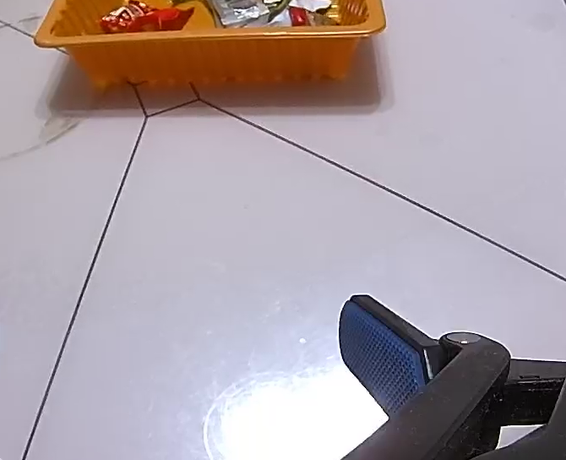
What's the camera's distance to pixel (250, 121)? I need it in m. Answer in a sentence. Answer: That's 0.488 metres.
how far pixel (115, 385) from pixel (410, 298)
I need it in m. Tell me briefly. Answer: Estimated: 0.185 metres.
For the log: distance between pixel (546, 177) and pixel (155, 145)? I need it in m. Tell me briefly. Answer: Best guess: 0.297 metres.
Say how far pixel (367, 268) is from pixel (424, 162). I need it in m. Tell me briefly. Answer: About 0.101 metres apart.
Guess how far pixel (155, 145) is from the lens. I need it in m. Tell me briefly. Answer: Around 0.475 metres.
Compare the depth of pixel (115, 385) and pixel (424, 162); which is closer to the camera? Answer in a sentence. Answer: The nearer one is pixel (115, 385).
